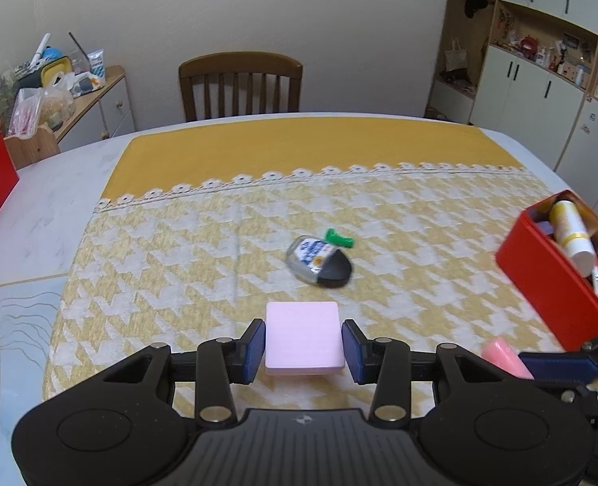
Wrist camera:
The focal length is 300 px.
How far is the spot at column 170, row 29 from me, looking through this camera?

About 0.756 m.

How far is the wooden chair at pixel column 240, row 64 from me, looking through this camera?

About 0.865 m.

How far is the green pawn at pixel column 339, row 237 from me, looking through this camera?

About 0.257 m.

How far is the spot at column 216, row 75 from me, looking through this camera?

About 0.920 m.

